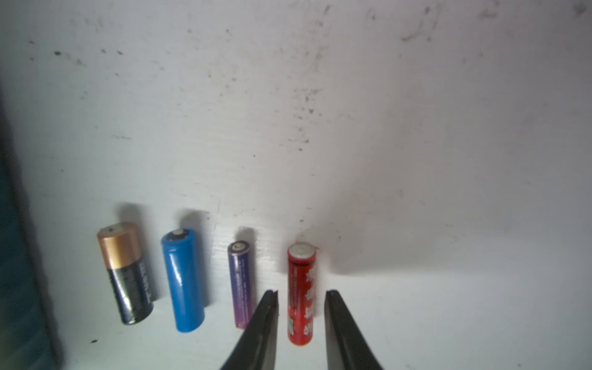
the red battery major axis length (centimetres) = 5
